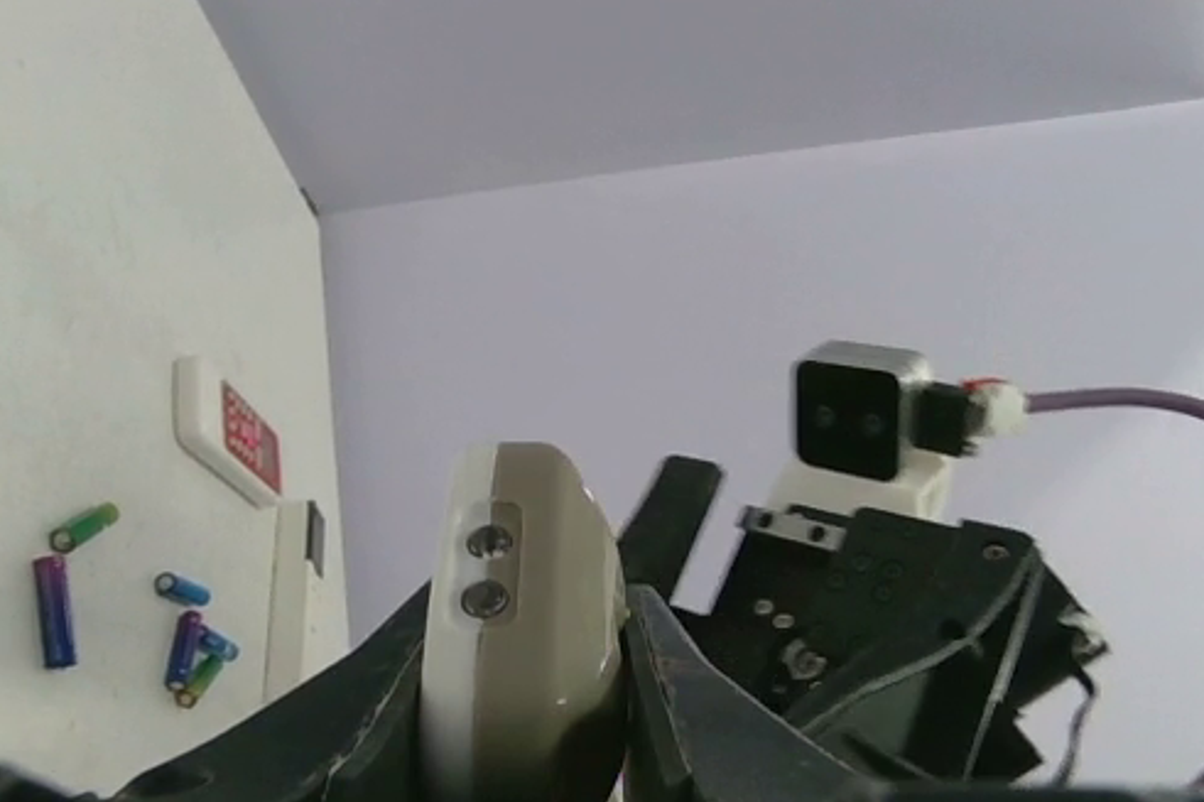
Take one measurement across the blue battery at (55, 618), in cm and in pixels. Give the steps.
Physical size ≈ 4.2 cm
Opposite edges: (48, 558), (61, 668)
Size in pixels = √((61 - 48)² + (668 - 558)²) = 111 px
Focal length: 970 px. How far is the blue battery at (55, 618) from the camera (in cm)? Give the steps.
Distance from the camera = focal length · physical size / size in pixels = 970 · 4.2 / 111 = 36.7 cm
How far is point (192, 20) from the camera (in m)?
0.634
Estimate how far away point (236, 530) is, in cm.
58.5
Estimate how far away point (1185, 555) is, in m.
0.817
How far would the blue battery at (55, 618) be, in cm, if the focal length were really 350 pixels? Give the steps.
Distance from the camera = focal length · physical size / size in pixels = 350 · 4.2 / 111 = 13.2 cm
